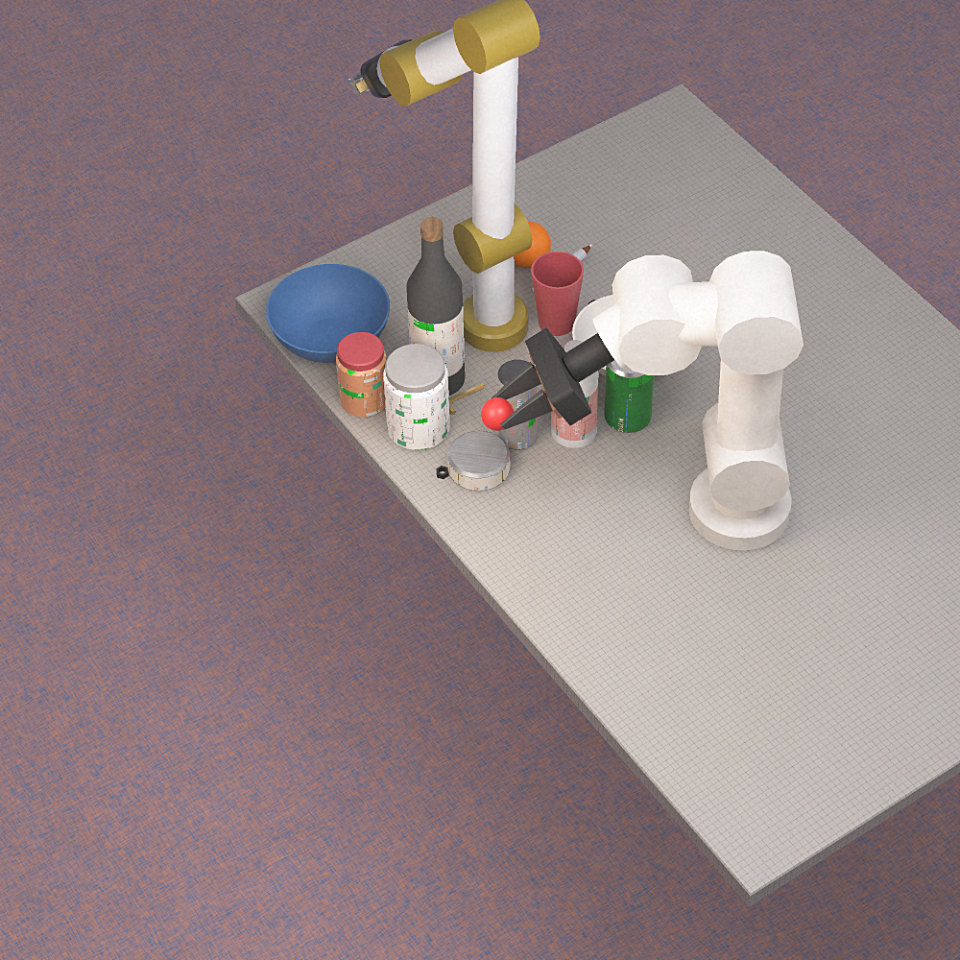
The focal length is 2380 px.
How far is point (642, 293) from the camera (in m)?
2.96
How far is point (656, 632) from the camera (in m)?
3.09
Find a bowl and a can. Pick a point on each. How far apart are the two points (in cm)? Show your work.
Bowl: at (325, 309), depth ~ 346.0 cm
Can: at (478, 460), depth ~ 323.6 cm
Offset in the image plane ~ 31.3 cm
Depth offset = 346.0 - 323.6 = 22.4 cm
Distance = sqrt(offset in the image plane**2 + depth offset**2) = sqrt(31.3**2 + 22.4**2) = 38.5 cm
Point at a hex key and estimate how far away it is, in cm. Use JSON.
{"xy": [464, 395], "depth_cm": 335.2}
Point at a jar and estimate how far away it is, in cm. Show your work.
Location: (361, 373)
Edges: (361, 332), (361, 416)
Size in pixels = 416 - 332 = 84 px
True size ~ 12.0 cm
Depth = focal length * true size / size in pixels = 2380 * 12.0 / 84 = 340.0 cm
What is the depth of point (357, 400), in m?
3.30
